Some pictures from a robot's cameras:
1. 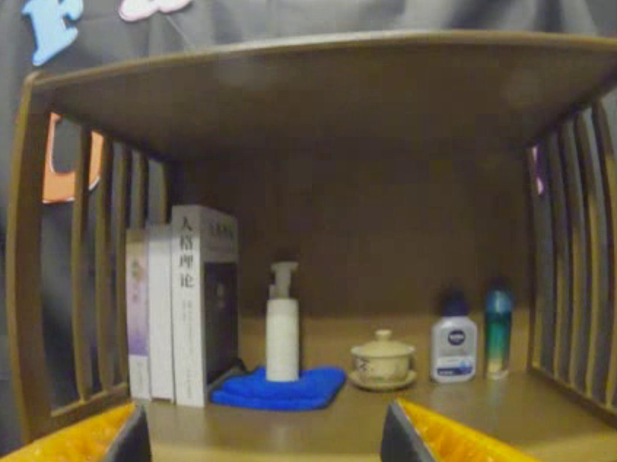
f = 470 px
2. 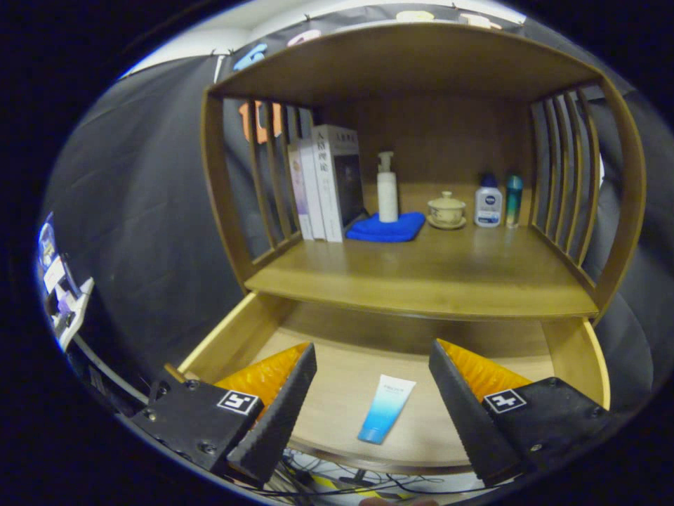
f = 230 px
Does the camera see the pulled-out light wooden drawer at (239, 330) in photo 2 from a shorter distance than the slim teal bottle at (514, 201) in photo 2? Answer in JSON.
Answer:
{"value": true}
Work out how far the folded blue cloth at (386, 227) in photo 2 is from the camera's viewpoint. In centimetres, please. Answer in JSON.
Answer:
{"value_cm": 44.9}
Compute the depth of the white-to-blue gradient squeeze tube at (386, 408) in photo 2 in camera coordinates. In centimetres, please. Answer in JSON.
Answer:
{"value_cm": 21.9}
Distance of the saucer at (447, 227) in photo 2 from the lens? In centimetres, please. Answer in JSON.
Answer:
{"value_cm": 44.1}
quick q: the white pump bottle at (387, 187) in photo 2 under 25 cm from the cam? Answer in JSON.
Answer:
{"value": false}
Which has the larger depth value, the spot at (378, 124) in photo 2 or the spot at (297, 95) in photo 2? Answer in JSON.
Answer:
{"value": "spot at (378, 124) in photo 2"}
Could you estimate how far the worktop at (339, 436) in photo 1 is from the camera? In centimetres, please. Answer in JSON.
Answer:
{"value_cm": 44.5}
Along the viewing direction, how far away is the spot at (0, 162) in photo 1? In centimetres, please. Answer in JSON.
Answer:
{"value_cm": 99.9}
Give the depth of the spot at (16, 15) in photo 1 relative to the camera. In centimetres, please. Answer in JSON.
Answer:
{"value_cm": 103.5}
